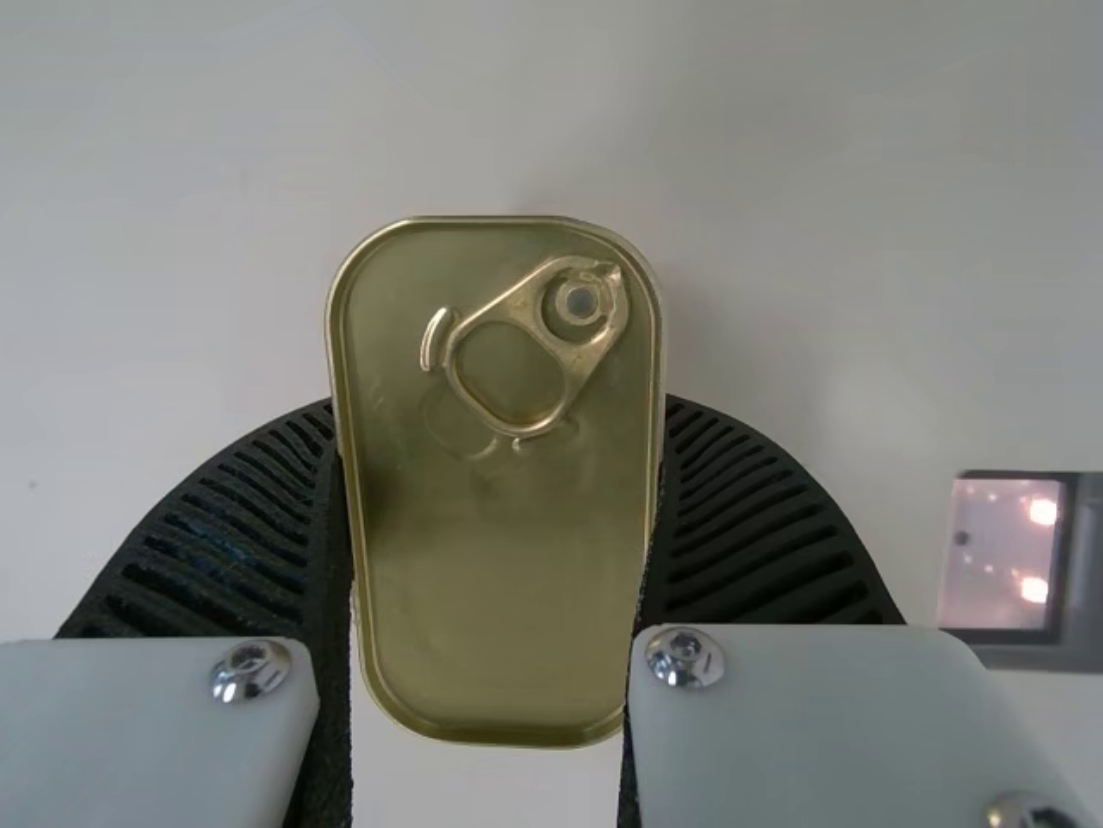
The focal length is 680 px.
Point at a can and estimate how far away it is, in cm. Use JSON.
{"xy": [495, 344], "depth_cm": 10.1}
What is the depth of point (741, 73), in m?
0.180
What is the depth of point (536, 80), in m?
0.182
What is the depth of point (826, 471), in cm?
19.6
